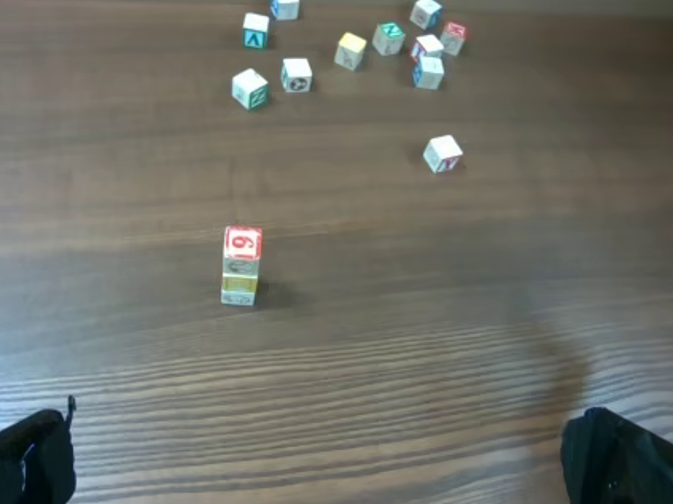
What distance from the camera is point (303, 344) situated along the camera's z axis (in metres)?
0.49

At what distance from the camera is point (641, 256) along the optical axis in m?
0.63

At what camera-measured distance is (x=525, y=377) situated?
0.52m

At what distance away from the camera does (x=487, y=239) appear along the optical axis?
0.59 m

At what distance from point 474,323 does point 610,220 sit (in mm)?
255

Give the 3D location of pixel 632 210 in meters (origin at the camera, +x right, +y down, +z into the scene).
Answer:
(0.379, -0.053, 0.663)

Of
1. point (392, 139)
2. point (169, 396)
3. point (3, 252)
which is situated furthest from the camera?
point (392, 139)

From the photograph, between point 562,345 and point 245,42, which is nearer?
point 562,345

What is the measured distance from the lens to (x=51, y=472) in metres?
0.09

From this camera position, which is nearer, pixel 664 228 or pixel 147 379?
pixel 147 379

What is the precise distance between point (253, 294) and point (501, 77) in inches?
20.00

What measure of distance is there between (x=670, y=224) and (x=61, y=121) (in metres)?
0.75

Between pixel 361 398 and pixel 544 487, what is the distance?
0.18 m

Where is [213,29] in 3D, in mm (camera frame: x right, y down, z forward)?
(-162, -294, 677)

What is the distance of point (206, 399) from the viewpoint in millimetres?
443

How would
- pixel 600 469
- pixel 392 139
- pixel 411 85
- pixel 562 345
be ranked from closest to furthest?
pixel 600 469 < pixel 562 345 < pixel 392 139 < pixel 411 85

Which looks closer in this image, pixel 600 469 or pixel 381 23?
pixel 600 469

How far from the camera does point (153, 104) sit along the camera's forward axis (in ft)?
1.95

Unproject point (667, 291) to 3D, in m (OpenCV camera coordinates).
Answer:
(0.389, 0.047, 0.608)

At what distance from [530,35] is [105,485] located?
2.717 ft

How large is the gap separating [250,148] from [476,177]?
27.6 cm

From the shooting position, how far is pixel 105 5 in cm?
66.1

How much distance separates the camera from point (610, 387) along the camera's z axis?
530 millimetres
